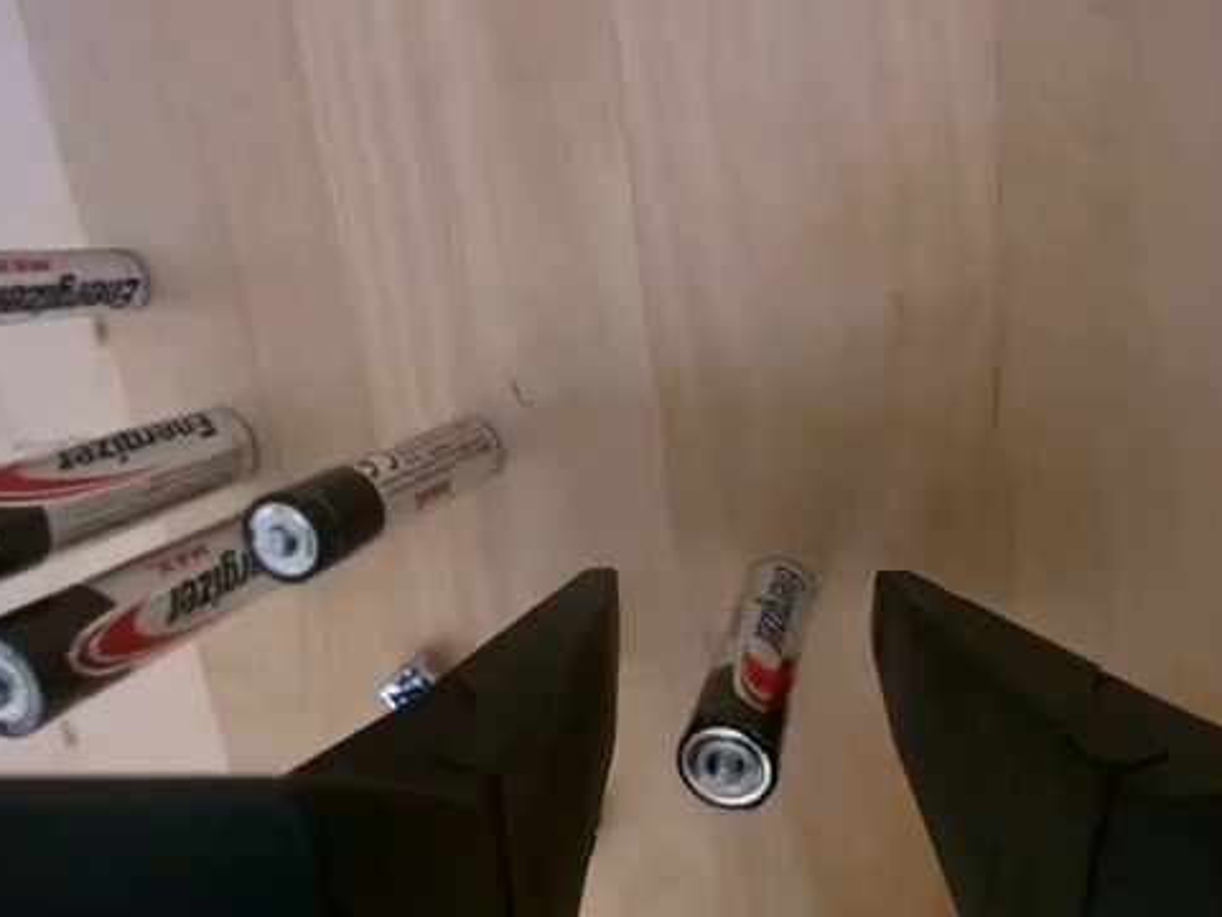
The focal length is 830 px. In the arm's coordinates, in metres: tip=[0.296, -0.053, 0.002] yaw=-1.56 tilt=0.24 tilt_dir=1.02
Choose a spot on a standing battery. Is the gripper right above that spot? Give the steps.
Standing battery: at (744, 689)
Spot straight below the gripper: (762, 610)
Offset right in the image ≈ 0.001 m
Offset up in the image ≈ 0.002 m
Image right, in the arm's axes = (cos(yaw), sin(yaw)) = (cos(-1.56), sin(-1.56)) = (0.011, -1.000)
Image up, in the arm's axes = (-sin(yaw), cos(yaw)) = (1.000, 0.011)
Move = offset right × image right + offset up × image up = 0.001 × (0.011, -1.000) + 0.002 × (1.000, 0.011) = (0.002, -0.001) m
New position = tip + move = (0.296, -0.053) + (0.002, -0.001) = (0.298, -0.054) m
Distance to move = √(0.002² + (-0.001)²) = 0.002 m
Lined up (within 0.02 m)? 0.002 < 0.02, so yes
